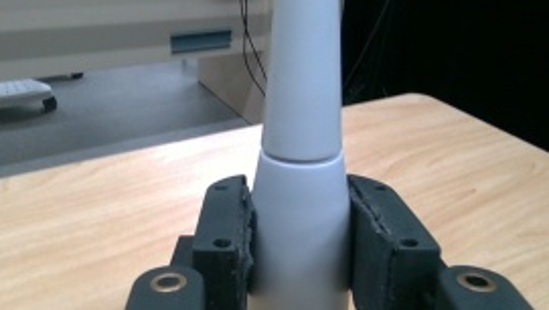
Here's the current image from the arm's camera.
Prompt: Let me know the depth of the spot at (199, 128). No need to be exact. Write numbers in words.
Response: one hundred fifty-eight centimetres

Prompt: Which one is closer to the lens, the spot at (90, 106) or the toothbrush at (302, 250), in this image?
Response: the toothbrush at (302, 250)

Prompt: How far does the camera sit from the spot at (517, 9)? No need to be exact. Write numbers in words.
Response: one hundred seven centimetres

